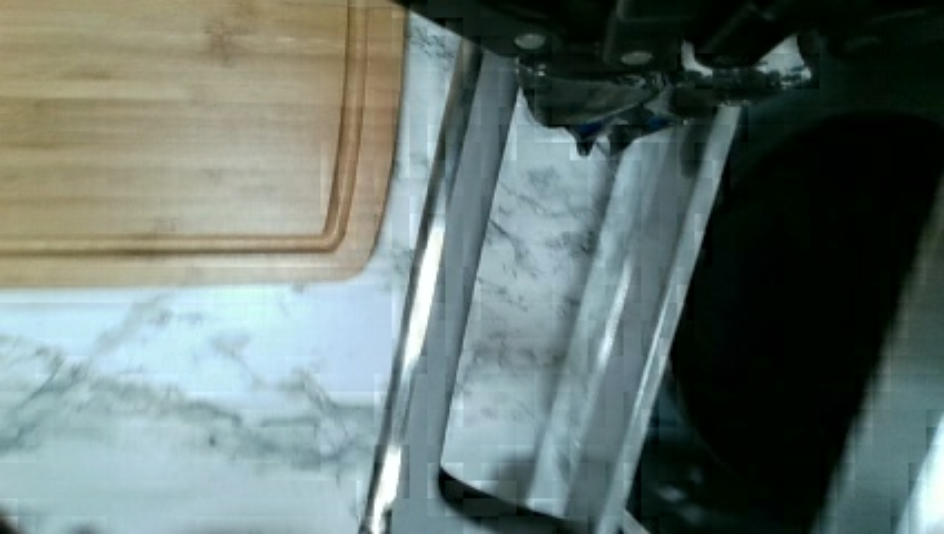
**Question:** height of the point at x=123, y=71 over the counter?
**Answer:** 19 millimeters.

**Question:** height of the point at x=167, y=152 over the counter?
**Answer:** 19 millimeters.

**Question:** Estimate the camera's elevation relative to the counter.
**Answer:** 344 millimeters.

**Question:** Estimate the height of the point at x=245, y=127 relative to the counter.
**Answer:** 18 millimeters.

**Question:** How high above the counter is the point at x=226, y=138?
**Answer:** 19 millimeters.

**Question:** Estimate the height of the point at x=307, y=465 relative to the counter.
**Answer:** 0 millimeters.

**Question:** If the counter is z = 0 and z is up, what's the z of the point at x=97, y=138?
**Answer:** 19 millimeters.

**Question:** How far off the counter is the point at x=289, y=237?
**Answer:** 19 millimeters.

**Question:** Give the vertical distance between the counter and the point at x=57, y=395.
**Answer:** 0 millimeters.

